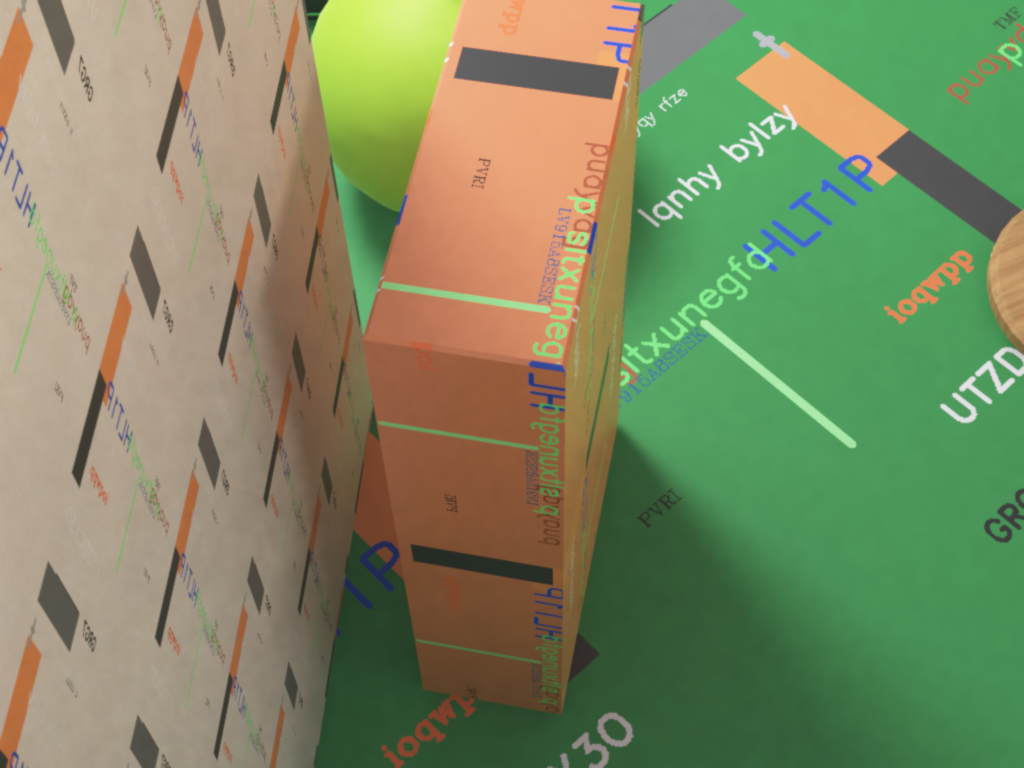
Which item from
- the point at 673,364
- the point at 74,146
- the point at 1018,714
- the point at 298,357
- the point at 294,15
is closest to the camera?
the point at 74,146

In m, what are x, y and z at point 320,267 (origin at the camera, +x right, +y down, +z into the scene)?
(-0.044, -0.027, 0.381)

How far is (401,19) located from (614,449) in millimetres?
133

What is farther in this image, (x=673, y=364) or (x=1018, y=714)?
(x=673, y=364)

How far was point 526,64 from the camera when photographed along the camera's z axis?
1.063 feet

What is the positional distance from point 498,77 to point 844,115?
0.778 ft

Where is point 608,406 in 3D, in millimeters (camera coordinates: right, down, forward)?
(24, 6, 418)

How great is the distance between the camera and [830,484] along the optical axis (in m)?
0.46

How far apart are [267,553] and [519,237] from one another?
0.299ft

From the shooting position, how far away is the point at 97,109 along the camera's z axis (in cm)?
21.8

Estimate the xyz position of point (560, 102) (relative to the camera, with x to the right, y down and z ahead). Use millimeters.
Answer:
(9, -54, 319)

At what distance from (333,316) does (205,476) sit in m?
0.12

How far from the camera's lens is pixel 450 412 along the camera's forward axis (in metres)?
0.31

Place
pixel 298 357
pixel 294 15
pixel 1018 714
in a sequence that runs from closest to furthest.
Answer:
1. pixel 294 15
2. pixel 298 357
3. pixel 1018 714

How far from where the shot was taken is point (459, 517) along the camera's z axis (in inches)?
13.49

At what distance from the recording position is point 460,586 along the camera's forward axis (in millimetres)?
371

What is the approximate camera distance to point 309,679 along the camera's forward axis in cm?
40.4

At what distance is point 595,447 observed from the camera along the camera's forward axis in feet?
1.29

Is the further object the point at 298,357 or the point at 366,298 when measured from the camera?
the point at 366,298

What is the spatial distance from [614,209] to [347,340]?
110 millimetres

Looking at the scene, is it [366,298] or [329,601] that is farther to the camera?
[366,298]

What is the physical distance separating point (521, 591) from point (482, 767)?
0.07m

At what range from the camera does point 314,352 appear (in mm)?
381
